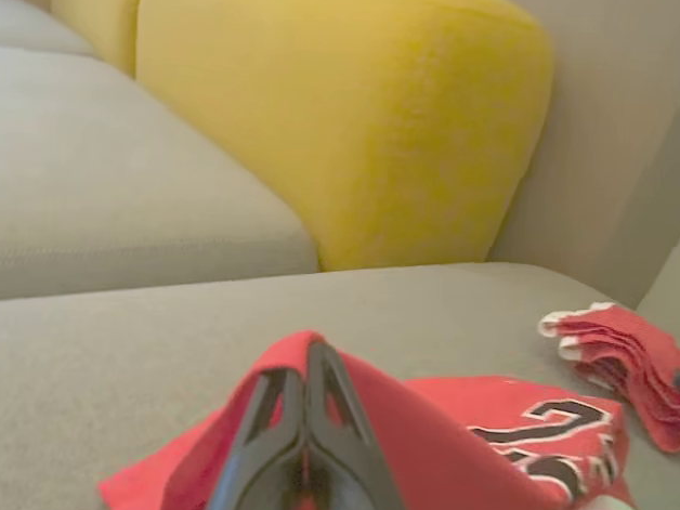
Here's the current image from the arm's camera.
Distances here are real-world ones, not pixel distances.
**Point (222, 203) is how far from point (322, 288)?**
27.1 cm

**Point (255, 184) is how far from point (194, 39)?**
52.6 cm

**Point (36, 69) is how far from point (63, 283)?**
82.4 cm

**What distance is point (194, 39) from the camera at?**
118.3 cm

